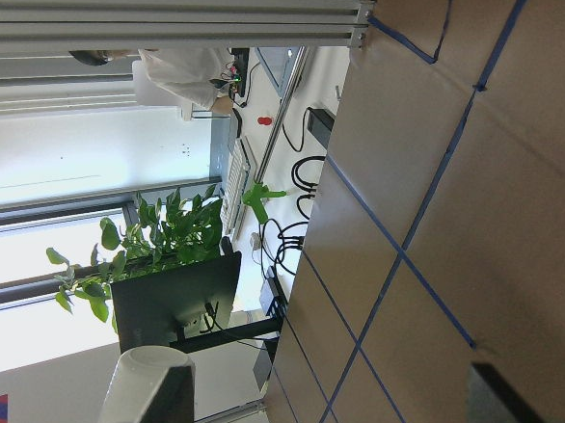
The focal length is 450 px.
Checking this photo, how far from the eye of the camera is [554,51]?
37.6cm

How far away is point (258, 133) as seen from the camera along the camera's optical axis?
1244 mm

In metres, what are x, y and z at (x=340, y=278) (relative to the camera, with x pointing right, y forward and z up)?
(0.106, 0.806, -0.122)

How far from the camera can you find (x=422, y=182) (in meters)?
0.56

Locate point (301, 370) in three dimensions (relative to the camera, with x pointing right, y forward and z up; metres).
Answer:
(0.045, 1.073, -0.383)

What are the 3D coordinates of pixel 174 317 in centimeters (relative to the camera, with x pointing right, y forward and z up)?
(-28.9, 120.0, -28.3)

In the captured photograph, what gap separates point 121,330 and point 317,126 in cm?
72.0

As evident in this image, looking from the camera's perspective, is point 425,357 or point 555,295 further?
point 425,357

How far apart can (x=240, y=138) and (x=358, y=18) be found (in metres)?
0.82

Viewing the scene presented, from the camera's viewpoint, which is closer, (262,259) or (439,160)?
(439,160)

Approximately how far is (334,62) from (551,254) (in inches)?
21.60

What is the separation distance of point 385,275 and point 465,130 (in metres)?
0.27

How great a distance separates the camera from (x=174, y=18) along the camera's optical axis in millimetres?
499

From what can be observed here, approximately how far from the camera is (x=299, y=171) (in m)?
1.01

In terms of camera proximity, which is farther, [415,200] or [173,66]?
[173,66]

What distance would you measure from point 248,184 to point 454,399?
36.70 inches

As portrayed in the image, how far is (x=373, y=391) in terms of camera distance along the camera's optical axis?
2.516 ft

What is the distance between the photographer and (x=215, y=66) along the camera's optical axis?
5.302ft

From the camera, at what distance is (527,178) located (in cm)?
42.1

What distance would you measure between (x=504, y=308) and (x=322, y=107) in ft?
1.80

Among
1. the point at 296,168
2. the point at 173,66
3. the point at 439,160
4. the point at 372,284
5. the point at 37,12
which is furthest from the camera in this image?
the point at 173,66

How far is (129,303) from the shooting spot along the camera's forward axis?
1.08 metres

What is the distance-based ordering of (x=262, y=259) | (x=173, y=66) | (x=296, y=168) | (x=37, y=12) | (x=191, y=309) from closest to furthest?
(x=37, y=12), (x=296, y=168), (x=191, y=309), (x=262, y=259), (x=173, y=66)
